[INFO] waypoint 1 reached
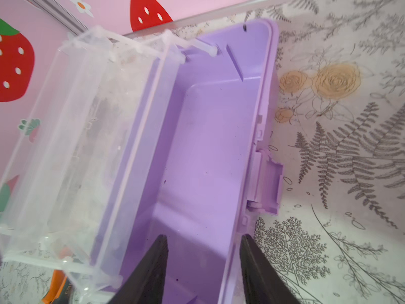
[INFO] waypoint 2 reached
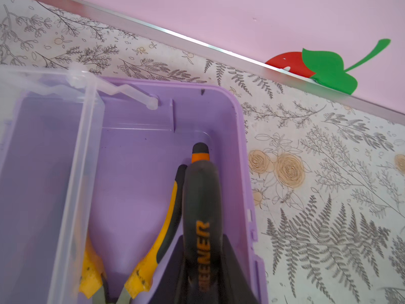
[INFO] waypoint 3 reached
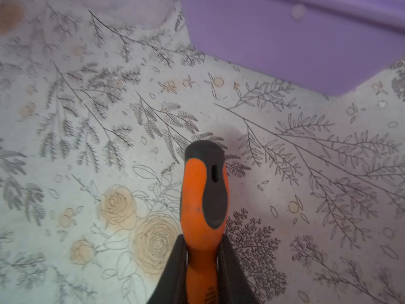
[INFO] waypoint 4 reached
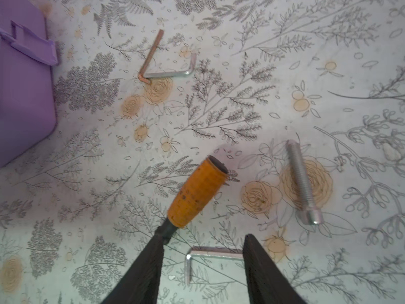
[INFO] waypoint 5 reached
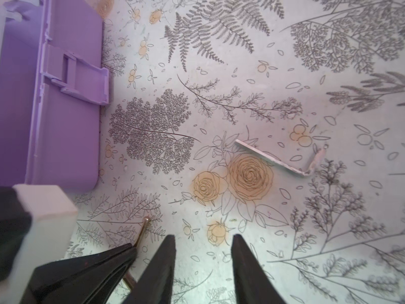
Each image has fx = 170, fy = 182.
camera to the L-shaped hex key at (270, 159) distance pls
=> Estimated at 14.0 centimeters.
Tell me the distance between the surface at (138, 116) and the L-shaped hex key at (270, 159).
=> 15.9 centimeters
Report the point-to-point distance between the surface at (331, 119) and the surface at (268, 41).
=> Around 8.6 centimeters, point to point.
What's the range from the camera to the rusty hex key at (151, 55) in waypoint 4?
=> Around 21.8 centimeters.
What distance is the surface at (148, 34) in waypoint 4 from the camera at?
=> 22.9 centimeters from the camera.
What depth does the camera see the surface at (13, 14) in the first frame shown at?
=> Approximately 43.3 centimeters.
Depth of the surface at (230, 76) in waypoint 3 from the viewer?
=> It's 14.3 centimeters away.
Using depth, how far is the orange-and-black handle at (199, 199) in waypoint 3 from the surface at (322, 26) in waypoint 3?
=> Roughly 9.9 centimeters.
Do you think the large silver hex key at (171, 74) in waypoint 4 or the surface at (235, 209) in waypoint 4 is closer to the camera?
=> The surface at (235, 209) in waypoint 4 is nearer.
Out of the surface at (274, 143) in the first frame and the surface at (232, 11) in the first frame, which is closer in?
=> The surface at (274, 143) in the first frame is closer to the camera.
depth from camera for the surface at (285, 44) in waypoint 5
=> 14.9 centimeters or so.
